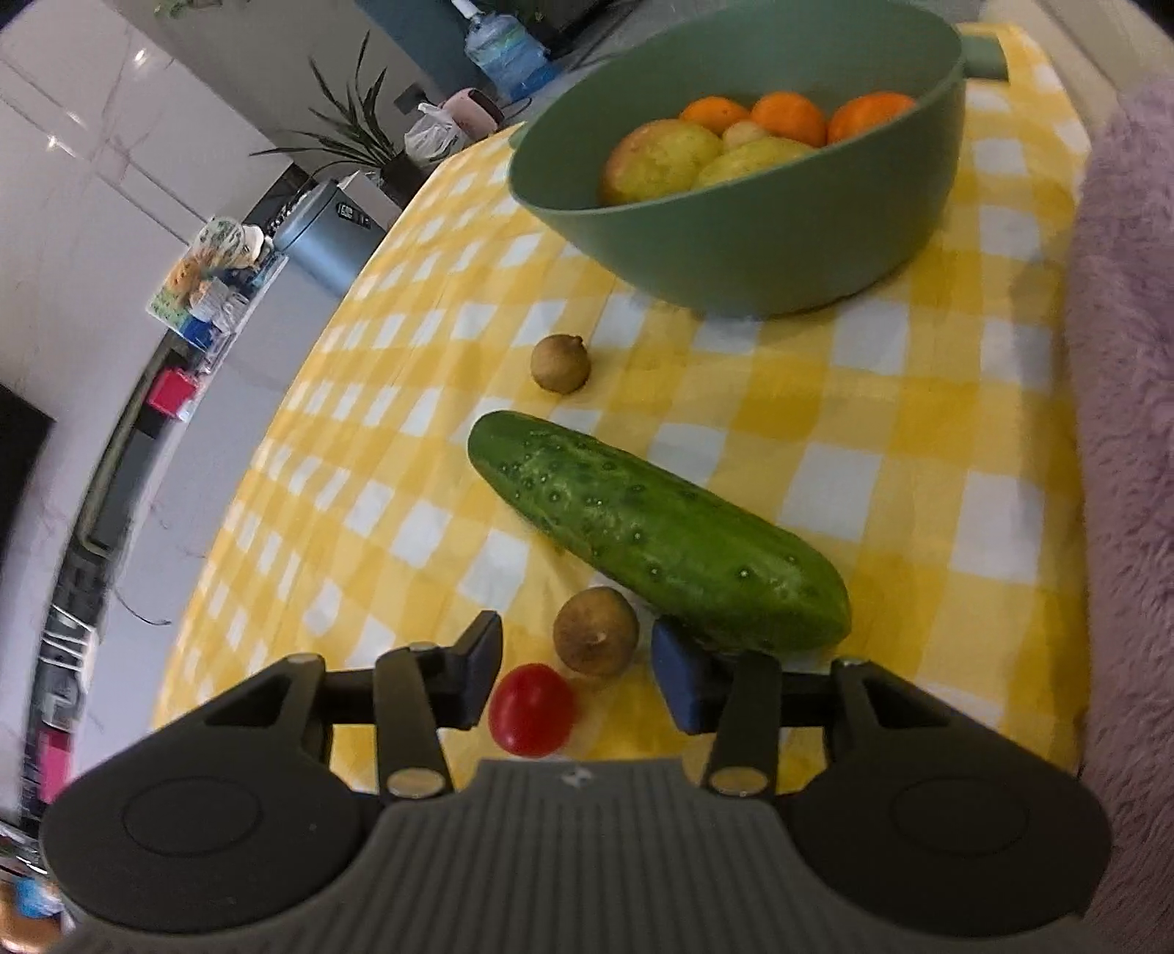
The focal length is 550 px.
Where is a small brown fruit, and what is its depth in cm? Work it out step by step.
Pixel: (560, 364)
Endpoints: (530, 364), (591, 364)
Span in the image = 591 - 530 = 61 px
True span ≈ 2.6 cm
Depth = focal length × true span / span in the image = 550 × 2.6 / 61 = 23.4 cm
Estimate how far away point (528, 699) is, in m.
0.161
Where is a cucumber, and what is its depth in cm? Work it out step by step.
Pixel: (653, 533)
Endpoints: (630, 590), (685, 480)
Span in the image = √((685 - 630)² + (590 - 480)²) = 123 px
True span ≈ 3.4 cm
Depth = focal length × true span / span in the image = 550 × 3.4 / 123 = 15.2 cm
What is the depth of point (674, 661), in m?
0.104
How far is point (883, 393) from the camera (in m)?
0.158
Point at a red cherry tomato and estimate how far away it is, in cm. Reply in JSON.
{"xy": [530, 709], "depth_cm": 15.9}
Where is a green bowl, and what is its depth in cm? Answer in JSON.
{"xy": [739, 241], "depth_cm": 14.1}
